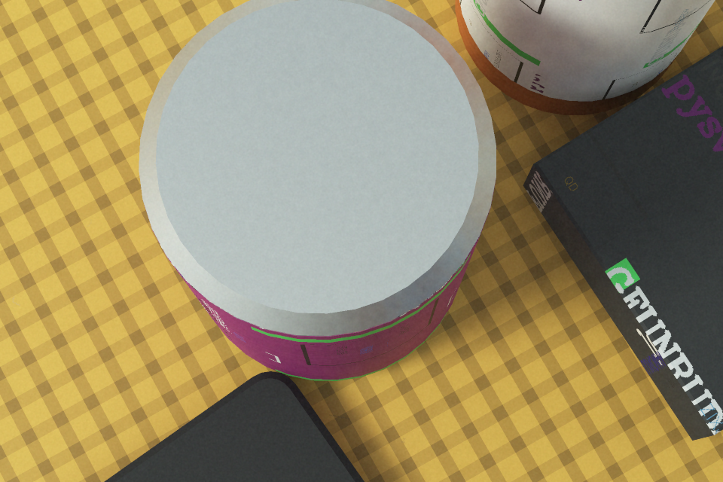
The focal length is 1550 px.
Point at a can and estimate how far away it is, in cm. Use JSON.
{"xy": [319, 180], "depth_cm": 31.6}
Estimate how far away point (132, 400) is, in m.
0.418
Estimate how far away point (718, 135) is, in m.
0.402
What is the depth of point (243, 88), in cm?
31.9
